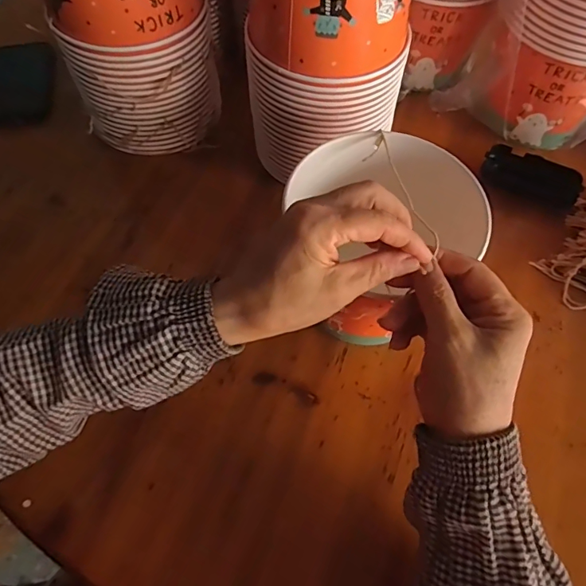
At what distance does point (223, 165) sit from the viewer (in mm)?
535

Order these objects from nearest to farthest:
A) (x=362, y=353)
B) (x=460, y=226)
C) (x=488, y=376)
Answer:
(x=488, y=376), (x=460, y=226), (x=362, y=353)

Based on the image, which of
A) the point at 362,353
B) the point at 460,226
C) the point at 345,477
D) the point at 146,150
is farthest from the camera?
the point at 146,150

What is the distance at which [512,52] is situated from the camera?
47.6 cm

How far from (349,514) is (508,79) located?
0.485 meters

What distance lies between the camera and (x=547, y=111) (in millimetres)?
511

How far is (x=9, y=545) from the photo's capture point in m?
1.059

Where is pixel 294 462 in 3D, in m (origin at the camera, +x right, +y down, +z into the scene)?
(0.002, 0.140, 0.396)

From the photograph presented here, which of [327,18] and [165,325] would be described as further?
[327,18]

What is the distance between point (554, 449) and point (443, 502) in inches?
7.58

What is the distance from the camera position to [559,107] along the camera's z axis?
1.652 ft

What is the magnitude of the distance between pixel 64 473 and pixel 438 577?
11.71 inches

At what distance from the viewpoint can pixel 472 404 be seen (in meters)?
0.257

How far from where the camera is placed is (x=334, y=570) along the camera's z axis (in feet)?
1.187

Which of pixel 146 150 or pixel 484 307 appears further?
pixel 146 150

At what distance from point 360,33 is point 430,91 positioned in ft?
0.921

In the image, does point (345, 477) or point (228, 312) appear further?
point (345, 477)

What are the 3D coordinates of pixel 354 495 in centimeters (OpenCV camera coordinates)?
(5.1, 16.1, 38.0)

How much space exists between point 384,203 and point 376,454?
22.8 centimetres

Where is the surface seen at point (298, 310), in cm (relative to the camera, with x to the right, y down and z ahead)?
(0.4, 0.9, 26.1)

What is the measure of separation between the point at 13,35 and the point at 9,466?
2.032 ft

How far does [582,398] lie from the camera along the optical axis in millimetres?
421

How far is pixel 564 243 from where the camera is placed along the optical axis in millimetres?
496
